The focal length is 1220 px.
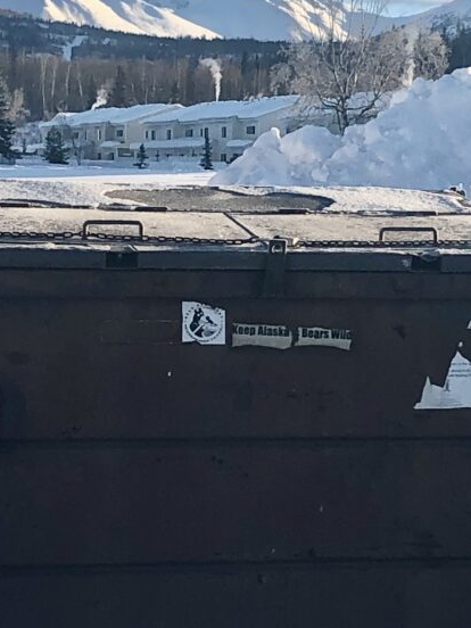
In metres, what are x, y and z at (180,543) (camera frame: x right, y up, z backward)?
(-0.16, -0.65, -3.46)

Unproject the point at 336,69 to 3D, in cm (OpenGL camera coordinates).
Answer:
(365, 884, -4430)

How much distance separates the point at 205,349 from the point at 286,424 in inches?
12.5

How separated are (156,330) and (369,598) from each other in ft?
3.34

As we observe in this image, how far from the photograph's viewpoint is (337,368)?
11.3ft

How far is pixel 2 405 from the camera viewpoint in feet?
10.9

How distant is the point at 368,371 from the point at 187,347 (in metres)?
0.52

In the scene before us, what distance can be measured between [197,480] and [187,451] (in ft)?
0.29

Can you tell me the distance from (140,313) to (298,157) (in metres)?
11.5

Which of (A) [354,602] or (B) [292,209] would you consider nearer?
(A) [354,602]

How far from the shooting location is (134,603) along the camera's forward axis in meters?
3.47

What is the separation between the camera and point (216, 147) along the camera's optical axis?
80.2 meters

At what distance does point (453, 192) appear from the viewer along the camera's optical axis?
5.04 m

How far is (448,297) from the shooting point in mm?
3471

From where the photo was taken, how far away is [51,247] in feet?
10.8

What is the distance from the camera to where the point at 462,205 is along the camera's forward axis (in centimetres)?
461

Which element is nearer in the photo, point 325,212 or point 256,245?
point 256,245

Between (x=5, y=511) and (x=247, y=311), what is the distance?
86cm

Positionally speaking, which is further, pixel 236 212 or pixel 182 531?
pixel 236 212

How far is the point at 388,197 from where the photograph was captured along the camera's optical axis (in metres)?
4.75

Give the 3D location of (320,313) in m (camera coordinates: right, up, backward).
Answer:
(0.24, 0.00, -3.44)
